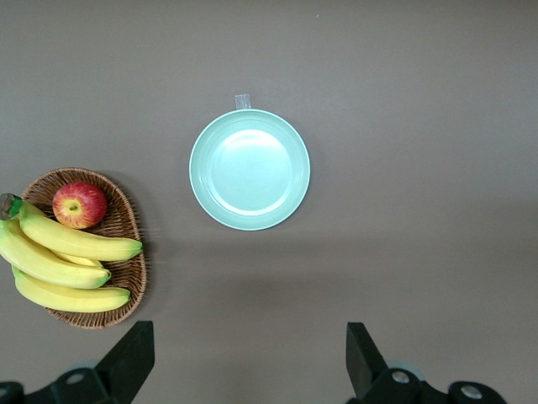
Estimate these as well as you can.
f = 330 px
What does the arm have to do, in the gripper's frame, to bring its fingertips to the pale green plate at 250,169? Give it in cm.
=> left: 3 cm, then up: 9 cm, then forward: 40 cm
